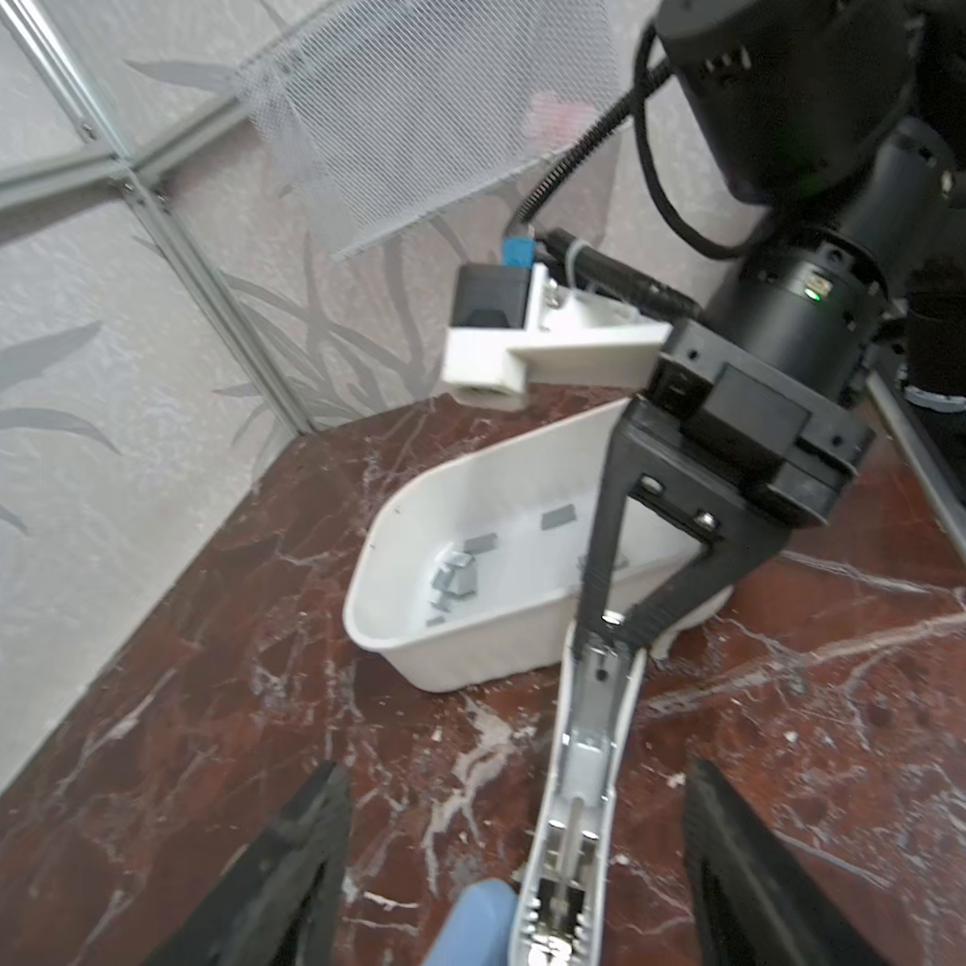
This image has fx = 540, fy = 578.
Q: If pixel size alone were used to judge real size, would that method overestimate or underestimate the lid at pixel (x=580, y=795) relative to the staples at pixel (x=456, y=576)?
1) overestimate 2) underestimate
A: 1
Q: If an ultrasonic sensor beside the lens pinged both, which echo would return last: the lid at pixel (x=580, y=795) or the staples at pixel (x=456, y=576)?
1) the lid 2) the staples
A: 2
